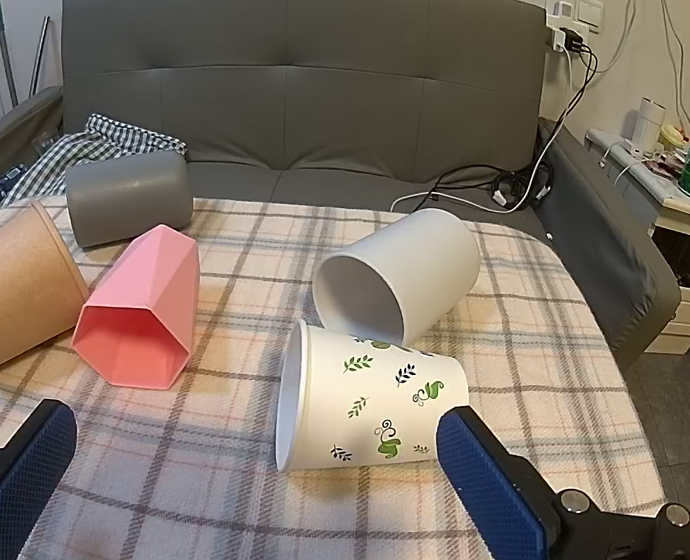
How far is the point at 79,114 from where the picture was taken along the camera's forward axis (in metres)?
0.881

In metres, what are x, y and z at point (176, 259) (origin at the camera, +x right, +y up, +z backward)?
(-0.099, 0.012, -0.243)

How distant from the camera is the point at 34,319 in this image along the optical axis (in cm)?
20.1

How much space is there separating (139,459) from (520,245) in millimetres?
367

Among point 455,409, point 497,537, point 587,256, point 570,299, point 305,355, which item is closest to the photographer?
point 497,537

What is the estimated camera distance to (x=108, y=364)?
0.222 metres

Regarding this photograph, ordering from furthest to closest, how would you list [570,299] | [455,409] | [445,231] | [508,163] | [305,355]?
[508,163] > [570,299] > [445,231] > [305,355] > [455,409]

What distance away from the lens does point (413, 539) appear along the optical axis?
0.179m

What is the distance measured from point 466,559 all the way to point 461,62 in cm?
90.3

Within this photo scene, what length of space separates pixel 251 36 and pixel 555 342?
2.740ft

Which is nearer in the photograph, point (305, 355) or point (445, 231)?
point (305, 355)

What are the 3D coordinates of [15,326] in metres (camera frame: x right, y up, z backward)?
(-0.184, -0.027, -0.193)

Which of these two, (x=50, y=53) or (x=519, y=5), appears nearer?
(x=519, y=5)

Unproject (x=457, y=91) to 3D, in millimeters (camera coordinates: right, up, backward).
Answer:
(258, 401, -858)

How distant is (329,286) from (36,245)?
0.586 feet

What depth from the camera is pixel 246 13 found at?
30.77 inches

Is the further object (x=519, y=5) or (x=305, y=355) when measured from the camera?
(x=519, y=5)

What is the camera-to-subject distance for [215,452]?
0.203 m

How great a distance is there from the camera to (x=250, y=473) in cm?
19.7

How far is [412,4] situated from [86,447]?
92.6 centimetres

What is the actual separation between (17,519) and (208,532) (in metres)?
0.128

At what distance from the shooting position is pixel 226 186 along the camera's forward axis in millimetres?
850

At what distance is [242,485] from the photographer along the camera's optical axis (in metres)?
0.190
